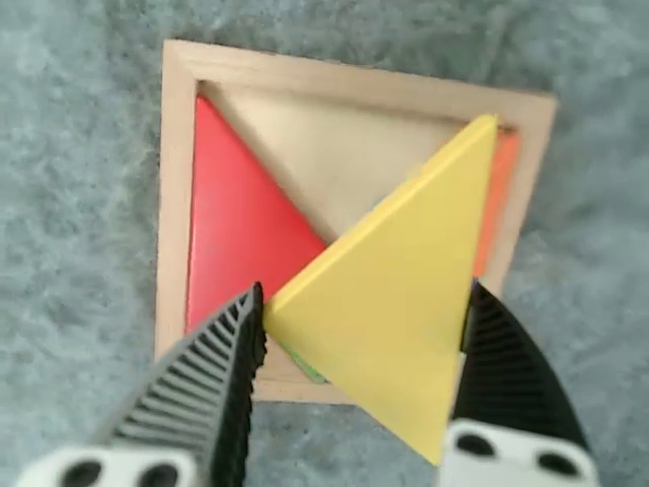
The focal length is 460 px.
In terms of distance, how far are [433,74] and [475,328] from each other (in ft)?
0.284

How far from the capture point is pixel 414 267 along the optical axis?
4.02 inches

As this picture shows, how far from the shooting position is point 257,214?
0.149 m

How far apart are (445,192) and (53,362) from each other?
0.157 meters

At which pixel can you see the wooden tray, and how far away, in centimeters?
(174, 203), 14.6 centimeters

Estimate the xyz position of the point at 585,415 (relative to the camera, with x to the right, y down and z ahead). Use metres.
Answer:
(0.117, 0.076, 0.204)

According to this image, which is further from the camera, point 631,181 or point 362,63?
point 631,181

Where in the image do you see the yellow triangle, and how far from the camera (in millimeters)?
[395,305], 107 millimeters

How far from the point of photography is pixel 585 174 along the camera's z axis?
0.165 meters

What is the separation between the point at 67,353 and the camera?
17.0cm

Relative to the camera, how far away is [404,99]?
14.3 cm

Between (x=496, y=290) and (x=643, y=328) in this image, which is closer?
(x=496, y=290)

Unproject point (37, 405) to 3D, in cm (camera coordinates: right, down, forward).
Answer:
(-11.0, 6.1, 17.6)

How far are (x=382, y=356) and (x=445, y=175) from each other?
1.86 inches

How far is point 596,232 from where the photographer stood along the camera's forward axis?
0.173 m

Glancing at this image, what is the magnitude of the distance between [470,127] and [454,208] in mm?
17

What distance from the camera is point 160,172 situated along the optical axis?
150mm

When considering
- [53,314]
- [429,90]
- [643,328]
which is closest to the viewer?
[429,90]

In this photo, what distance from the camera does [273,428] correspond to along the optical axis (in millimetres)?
191
